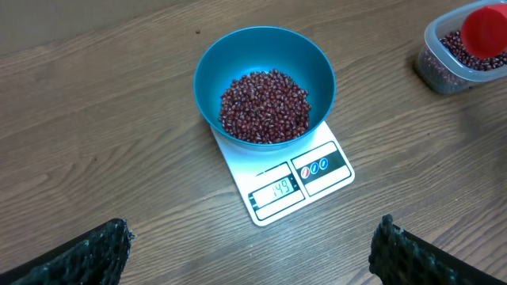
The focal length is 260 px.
depth of the white scale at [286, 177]: 34 centimetres
the red scoop offset from gripper (L/R): 30 centimetres to the right
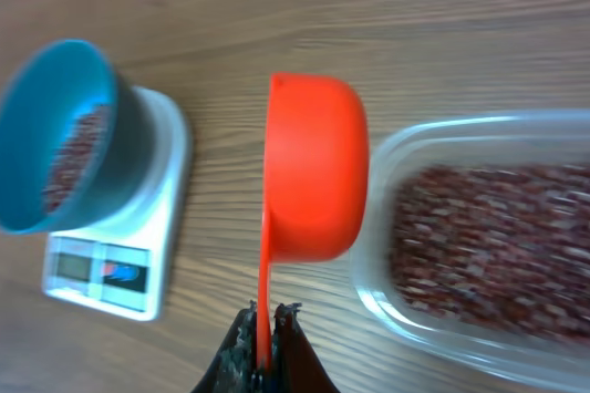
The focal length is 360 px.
depth of the orange scoop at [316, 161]: 9 centimetres
the orange scoop offset from gripper (L/R): 1 centimetre to the right
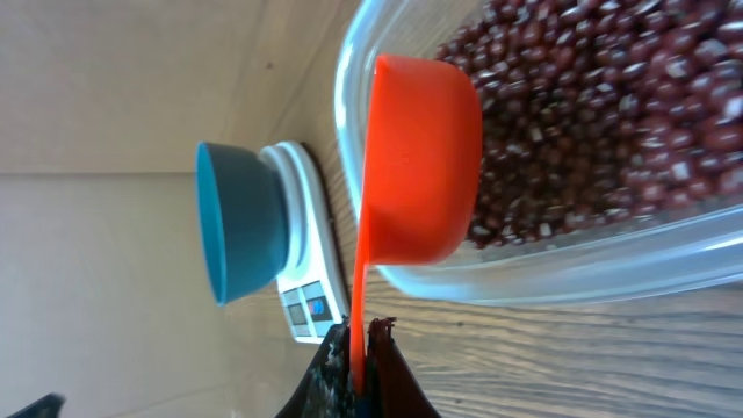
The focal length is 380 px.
depth of the scoop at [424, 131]: 9 centimetres
the white scale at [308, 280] offset from gripper (L/R): 6 centimetres to the left
